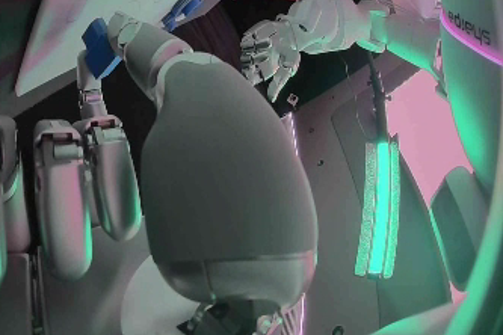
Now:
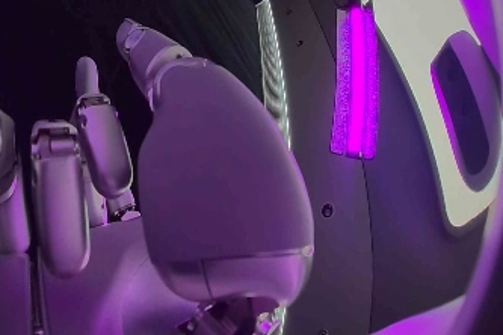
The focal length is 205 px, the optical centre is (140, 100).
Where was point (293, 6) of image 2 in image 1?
[316, 125]
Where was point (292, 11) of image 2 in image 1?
[314, 130]
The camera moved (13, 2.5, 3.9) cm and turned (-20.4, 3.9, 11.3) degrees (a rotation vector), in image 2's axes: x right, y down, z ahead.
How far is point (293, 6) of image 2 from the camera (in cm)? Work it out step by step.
Same point in image 1: (316, 125)
Lens distortion: too large to triangulate
Depth ≈ 197.7 cm
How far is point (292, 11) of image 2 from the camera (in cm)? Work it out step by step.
Same point in image 1: (314, 130)
Lens distortion: too large to triangulate
Depth ≈ 197.2 cm
